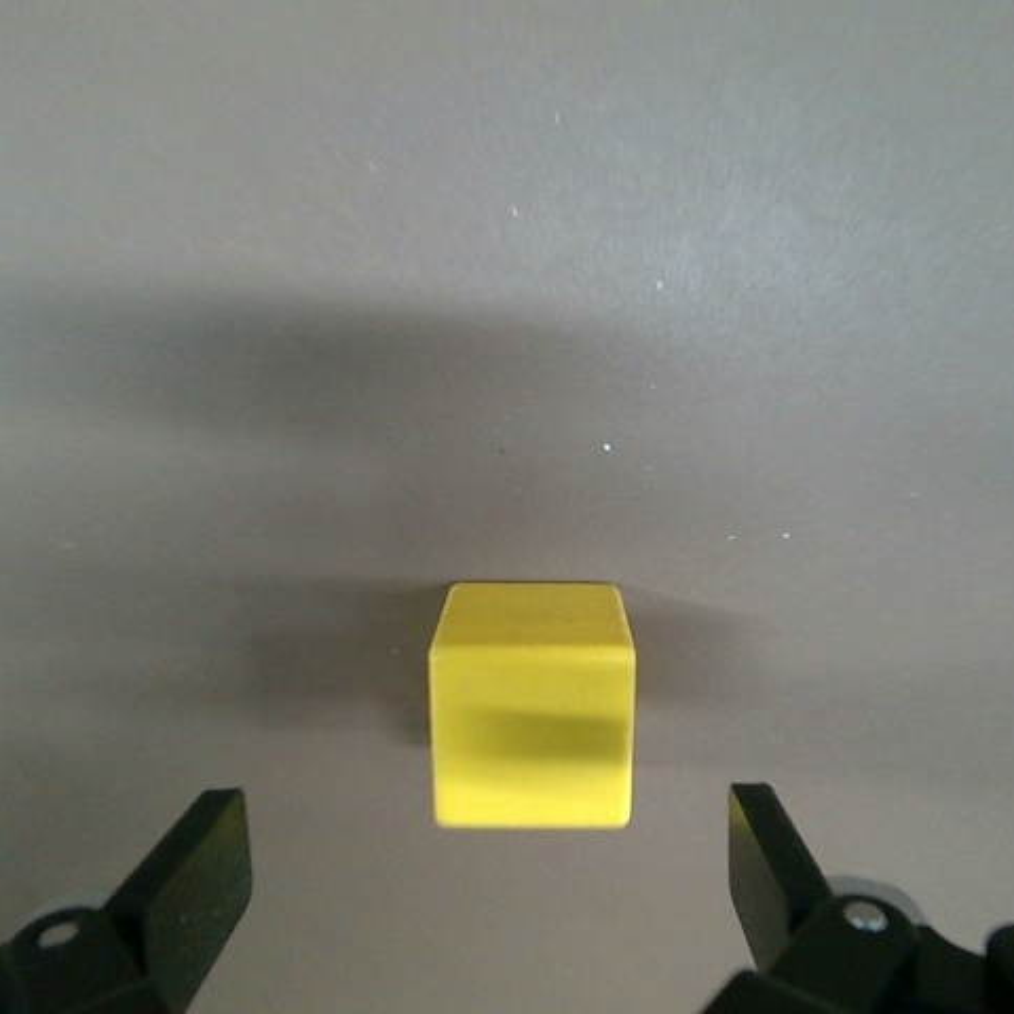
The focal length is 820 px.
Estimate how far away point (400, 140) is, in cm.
21.3
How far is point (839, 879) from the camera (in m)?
0.260
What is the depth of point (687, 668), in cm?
24.9
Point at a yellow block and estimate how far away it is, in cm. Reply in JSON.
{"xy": [531, 660], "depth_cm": 19.7}
